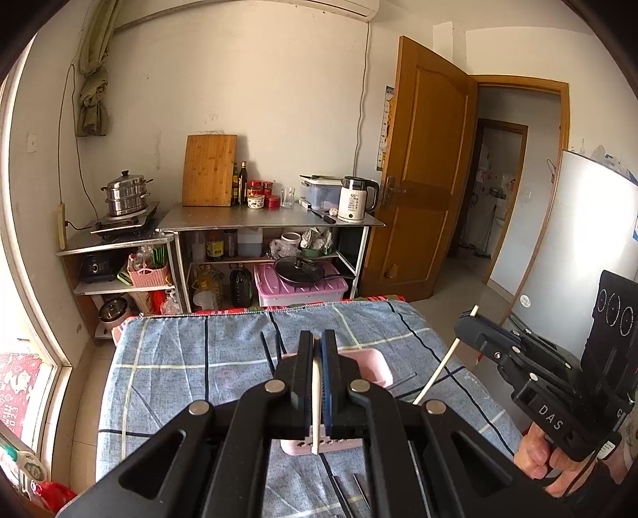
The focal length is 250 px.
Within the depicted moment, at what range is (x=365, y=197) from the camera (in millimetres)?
1222

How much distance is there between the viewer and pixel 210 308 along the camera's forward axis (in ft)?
4.628

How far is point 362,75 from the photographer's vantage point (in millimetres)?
1235

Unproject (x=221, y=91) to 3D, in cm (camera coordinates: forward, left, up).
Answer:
(106.3, 54.6, 106.6)

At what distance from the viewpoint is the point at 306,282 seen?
1334 millimetres

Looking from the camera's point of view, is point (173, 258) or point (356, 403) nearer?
point (356, 403)

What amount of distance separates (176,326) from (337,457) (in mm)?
425

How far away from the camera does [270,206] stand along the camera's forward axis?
1.391 m

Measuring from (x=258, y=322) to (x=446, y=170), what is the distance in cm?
158.1

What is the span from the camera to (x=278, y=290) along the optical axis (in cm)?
134.9

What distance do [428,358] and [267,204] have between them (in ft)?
3.969

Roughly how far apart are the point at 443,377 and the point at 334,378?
490mm

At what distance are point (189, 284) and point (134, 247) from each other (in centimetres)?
38.5

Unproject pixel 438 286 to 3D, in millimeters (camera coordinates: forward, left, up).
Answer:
(2275, -1255, -123)

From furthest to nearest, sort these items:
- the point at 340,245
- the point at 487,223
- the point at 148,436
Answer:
the point at 487,223 > the point at 340,245 > the point at 148,436

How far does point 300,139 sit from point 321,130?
15.4 centimetres

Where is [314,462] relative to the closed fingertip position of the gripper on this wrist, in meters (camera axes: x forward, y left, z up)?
(0.157, 0.002, -0.245)

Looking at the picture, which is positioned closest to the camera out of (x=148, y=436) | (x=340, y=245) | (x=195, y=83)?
(x=148, y=436)

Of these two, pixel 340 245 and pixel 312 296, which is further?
pixel 340 245

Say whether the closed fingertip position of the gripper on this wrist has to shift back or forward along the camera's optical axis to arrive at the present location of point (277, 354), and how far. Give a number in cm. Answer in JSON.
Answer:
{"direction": "forward", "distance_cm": 34.3}

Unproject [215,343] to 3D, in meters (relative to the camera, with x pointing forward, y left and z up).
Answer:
(0.473, 0.210, -0.146)

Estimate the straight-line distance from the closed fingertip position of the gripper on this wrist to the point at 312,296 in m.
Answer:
1.246

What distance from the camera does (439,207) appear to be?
5.113 feet

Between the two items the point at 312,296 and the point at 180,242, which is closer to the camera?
the point at 180,242

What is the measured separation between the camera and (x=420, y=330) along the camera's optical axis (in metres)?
0.582

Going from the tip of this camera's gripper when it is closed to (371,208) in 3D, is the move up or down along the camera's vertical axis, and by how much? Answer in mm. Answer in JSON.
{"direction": "up", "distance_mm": 392}

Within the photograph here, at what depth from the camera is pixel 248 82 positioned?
3.554ft
